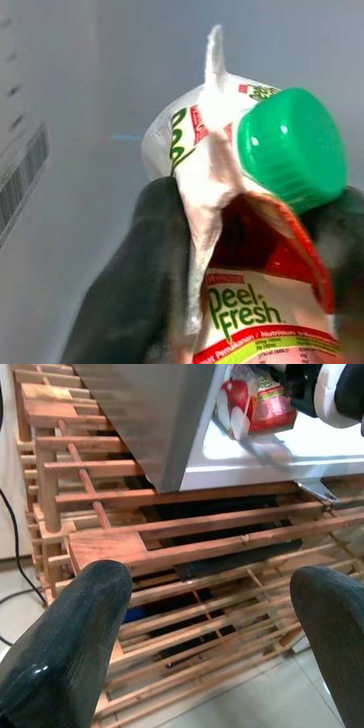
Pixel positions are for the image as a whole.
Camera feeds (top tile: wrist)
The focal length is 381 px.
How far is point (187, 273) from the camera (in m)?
0.07
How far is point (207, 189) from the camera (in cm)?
7.4
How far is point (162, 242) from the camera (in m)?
0.07
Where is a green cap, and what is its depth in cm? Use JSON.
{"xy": [292, 146], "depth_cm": 7.1}
